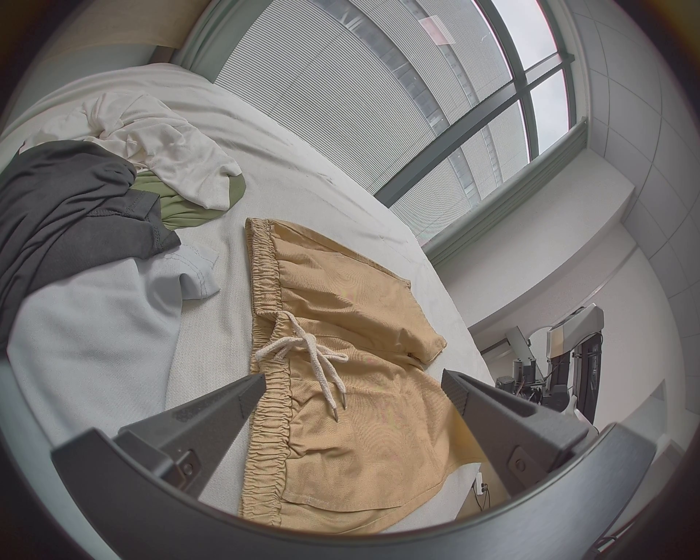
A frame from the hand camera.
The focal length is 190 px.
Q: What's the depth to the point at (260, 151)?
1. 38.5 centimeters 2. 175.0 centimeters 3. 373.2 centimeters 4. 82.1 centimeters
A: 1
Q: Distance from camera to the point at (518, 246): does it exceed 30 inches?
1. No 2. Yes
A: 2
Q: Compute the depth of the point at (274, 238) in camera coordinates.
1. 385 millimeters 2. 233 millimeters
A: 2
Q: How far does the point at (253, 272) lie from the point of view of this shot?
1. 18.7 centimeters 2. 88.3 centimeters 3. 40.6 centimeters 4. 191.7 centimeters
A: 1
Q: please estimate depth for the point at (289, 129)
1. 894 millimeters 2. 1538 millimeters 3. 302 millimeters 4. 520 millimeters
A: 1
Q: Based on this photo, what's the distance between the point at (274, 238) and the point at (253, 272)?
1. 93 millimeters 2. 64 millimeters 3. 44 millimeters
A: 2
